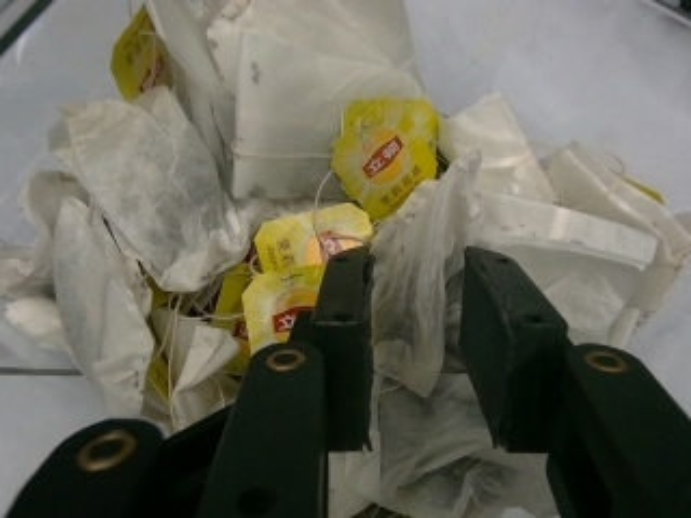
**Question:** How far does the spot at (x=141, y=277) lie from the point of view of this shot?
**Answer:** 12 cm

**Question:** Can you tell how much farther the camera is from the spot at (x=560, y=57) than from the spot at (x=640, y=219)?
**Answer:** 9 cm

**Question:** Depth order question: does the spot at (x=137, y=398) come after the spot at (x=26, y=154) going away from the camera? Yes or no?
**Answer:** no

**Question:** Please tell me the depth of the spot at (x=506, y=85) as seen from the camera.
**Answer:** 20 cm

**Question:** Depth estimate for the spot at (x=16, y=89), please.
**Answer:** 22 cm

